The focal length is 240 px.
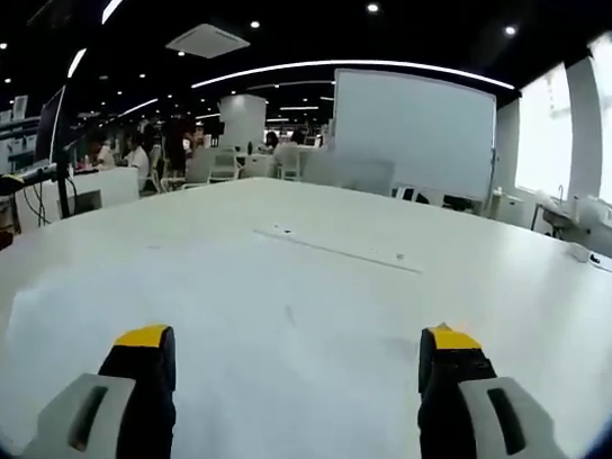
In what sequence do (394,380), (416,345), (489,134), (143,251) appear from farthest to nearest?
(489,134)
(143,251)
(416,345)
(394,380)

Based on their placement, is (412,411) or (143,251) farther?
(143,251)

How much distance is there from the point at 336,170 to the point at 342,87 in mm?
474

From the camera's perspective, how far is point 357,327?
208 millimetres

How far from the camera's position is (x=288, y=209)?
60.2 centimetres

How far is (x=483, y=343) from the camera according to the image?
0.557 feet

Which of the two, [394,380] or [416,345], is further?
[416,345]

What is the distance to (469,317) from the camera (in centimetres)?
21.4

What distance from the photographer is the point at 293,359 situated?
0.167m

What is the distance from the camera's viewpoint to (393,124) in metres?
1.075

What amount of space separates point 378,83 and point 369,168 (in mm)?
485

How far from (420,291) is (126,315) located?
33.8 centimetres

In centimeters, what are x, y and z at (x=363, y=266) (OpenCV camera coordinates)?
(8.4, 5.3, 33.3)

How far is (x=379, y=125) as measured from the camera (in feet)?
3.598

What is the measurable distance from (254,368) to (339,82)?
1295mm

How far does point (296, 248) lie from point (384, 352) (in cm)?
22.9

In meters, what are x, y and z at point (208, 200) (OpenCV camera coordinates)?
(-0.280, -0.082, 0.637)

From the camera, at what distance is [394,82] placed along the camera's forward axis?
993 mm

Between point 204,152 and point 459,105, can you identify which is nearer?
point 459,105

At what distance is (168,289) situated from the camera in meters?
0.230

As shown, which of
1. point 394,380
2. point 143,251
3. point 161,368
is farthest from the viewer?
point 143,251

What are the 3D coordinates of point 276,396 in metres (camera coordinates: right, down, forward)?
(-0.019, 0.115, 0.132)

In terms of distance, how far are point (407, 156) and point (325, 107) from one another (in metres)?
2.090
